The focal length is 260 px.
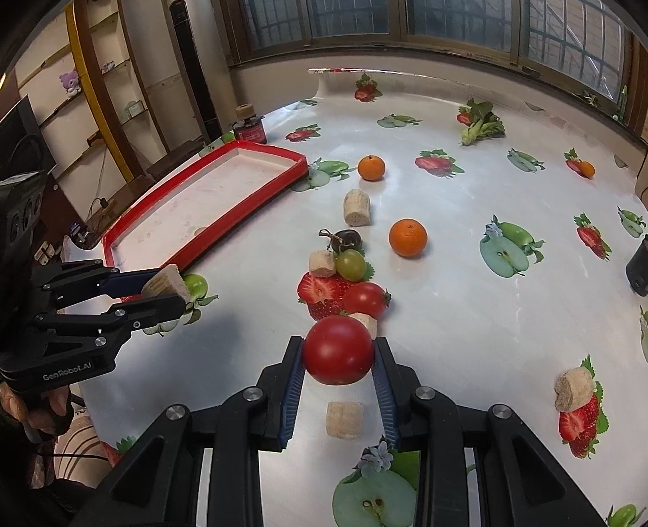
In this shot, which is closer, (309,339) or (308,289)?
(309,339)

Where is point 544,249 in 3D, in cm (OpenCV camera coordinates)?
(25.4, -2.0, 22.4)

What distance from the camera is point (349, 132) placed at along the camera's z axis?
0.452m

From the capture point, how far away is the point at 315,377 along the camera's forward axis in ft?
0.355

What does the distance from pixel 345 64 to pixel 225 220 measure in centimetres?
150.2

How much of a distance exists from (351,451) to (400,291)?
138 mm

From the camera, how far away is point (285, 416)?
2.83 inches

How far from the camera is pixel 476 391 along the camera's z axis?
15.5 centimetres

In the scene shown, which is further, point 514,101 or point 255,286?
point 514,101

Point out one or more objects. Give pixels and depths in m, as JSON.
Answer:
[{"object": "small red jar", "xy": [250, 130], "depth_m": 0.432}]

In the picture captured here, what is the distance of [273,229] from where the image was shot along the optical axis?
0.977 feet

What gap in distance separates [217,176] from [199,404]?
14.25 inches

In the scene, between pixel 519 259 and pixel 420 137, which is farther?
pixel 420 137

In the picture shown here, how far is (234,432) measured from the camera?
0.194 ft

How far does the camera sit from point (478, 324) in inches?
7.44

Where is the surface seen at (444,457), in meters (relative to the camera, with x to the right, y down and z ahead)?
(0.030, 0.048, 0.047)

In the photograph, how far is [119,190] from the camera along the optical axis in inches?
63.82

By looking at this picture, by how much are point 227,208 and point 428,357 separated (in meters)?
0.304
